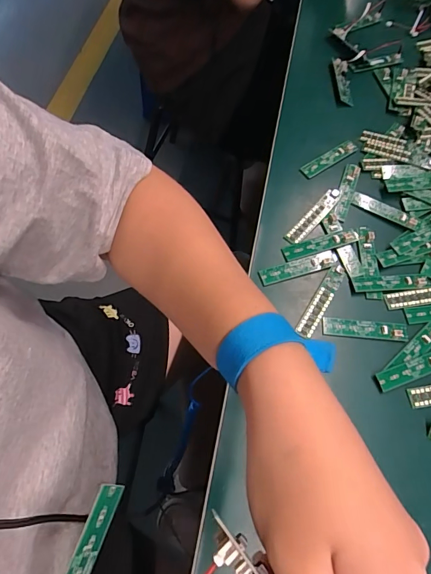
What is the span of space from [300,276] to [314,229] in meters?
0.061

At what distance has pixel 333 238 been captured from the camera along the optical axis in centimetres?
41.2

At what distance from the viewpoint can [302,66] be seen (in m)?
0.535

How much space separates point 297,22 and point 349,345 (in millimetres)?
504

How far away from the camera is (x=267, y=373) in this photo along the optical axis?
16.6cm

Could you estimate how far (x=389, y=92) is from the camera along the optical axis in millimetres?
518

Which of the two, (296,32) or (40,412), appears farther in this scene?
(296,32)

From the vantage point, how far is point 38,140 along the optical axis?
0.658 feet

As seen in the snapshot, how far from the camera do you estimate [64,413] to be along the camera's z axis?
12.66 inches

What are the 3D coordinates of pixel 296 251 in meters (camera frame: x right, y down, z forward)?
(0.085, -0.038, 0.404)

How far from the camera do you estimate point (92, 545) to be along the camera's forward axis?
0.207 meters

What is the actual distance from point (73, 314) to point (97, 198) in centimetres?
32.2

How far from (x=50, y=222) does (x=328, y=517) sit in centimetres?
19.6

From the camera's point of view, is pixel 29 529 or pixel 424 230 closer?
pixel 29 529

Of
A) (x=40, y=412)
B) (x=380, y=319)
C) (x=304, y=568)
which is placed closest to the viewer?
(x=304, y=568)

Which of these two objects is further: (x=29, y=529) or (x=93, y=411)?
(x=93, y=411)

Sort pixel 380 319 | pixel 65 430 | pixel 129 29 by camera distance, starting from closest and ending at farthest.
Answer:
1. pixel 65 430
2. pixel 380 319
3. pixel 129 29

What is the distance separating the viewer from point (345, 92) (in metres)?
0.505

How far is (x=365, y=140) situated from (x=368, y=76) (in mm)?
128

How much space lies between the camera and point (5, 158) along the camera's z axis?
0.191 m

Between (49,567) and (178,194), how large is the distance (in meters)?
0.290

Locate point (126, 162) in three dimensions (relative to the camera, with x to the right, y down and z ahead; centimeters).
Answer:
(-5.9, -8.3, 25.3)

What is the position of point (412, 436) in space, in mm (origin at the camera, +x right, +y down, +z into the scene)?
(175, 133, 341)
